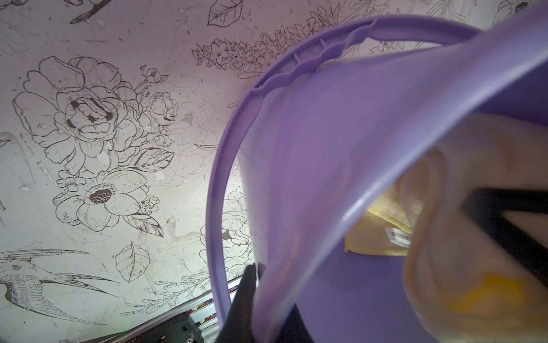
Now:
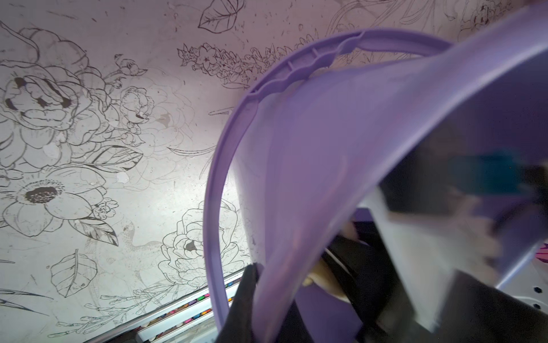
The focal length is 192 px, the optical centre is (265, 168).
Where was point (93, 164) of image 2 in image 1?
[135, 166]
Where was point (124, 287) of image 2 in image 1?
[173, 274]
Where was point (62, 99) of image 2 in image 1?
[106, 113]
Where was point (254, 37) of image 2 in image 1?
[262, 22]
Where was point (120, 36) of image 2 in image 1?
[143, 48]
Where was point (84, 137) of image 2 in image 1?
[125, 143]
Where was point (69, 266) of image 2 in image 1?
[128, 256]
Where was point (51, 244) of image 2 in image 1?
[112, 237]
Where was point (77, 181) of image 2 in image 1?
[125, 182]
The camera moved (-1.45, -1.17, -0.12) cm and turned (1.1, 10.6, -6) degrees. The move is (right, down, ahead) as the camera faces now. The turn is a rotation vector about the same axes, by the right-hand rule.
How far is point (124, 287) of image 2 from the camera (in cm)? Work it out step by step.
In image 1: (173, 274)
Lens distortion: small, but non-square pixels can throw off triangulation
Depth by eye ≈ 24.1 cm
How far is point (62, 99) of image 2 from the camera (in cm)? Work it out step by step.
In image 1: (106, 113)
Lens distortion: small
Without the rotation = (106, 113) rotated by (-1.1, -10.6, 6) degrees = (44, 85)
Parallax in x = 44 − 62 = -18 px
Pixels from centre = 44 − 265 = -221 px
Depth = (focal length × move right − pixels from centre × move ahead) ÷ parallax = (192 × (-1.45) − (-221) × (-0.12)) ÷ (-18) = (-278.4 − 26.52) ÷ (-18) = -304.92 ÷ (-18) = 16.9 cm
